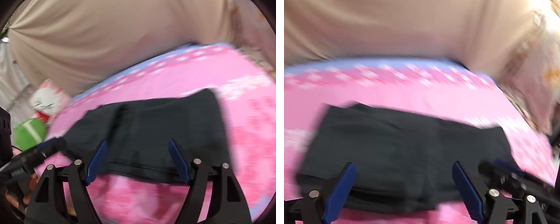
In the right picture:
Which one's nearer, point [377, 68] or the dark pants located at [404, 153]?
the dark pants located at [404, 153]

What's the 3D distance the beige curtain located at [380, 16] to the dark pants located at [404, 153] (cm)?
approx. 42.4cm

How far off is the beige curtain located at [380, 16] from whoever took this picture (cm)?
approx. 38.1cm

So how much further back is point [355, 100] than point [343, 151], then (cm)?
approx. 13.6cm

Which is nearest the camera out of point [371, 54] and point [380, 199]?
point [380, 199]

What's the 3D distance point [377, 68] to point [458, 158] (cm)?
approx. 40.8cm

